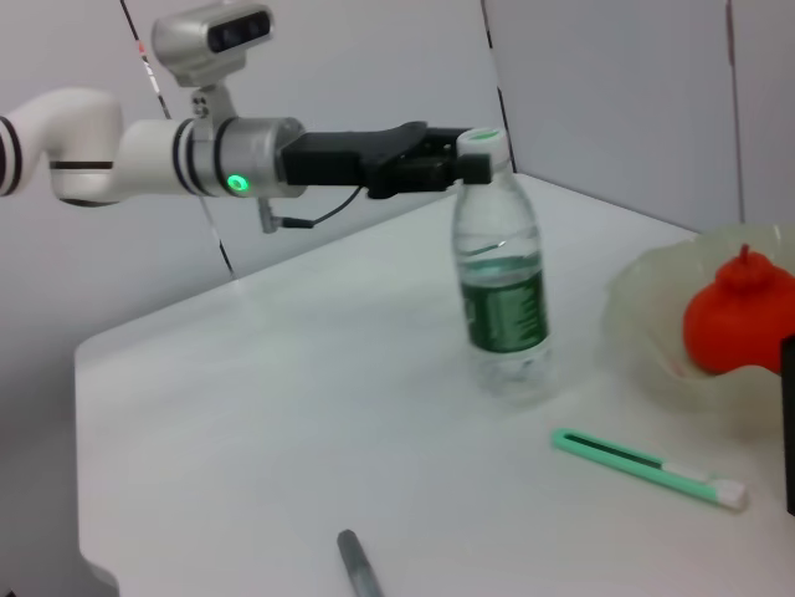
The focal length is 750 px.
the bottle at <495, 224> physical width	5.7 cm
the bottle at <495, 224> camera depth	49.0 cm
